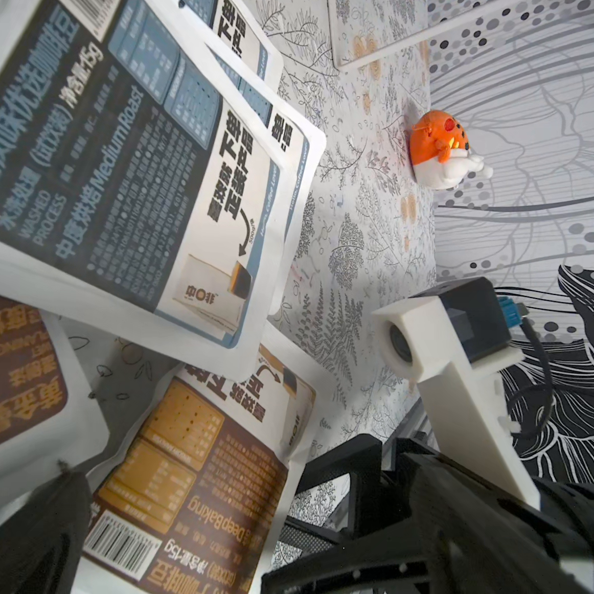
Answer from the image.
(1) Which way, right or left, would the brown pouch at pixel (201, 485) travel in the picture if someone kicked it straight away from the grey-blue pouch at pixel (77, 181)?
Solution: right
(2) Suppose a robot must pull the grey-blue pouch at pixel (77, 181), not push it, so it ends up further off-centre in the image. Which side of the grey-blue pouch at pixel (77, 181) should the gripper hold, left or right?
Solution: left
